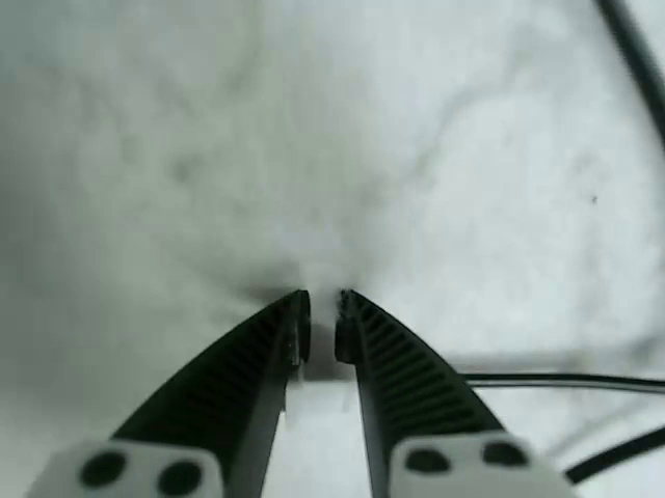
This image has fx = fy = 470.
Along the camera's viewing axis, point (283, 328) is 11 cm out.
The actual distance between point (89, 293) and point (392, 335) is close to 8 cm.
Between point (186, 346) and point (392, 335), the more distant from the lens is point (186, 346).
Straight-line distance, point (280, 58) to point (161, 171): 4 cm.
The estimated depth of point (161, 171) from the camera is 11 cm.
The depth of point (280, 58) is 10 cm.
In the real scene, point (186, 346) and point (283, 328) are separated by 4 cm, point to point.
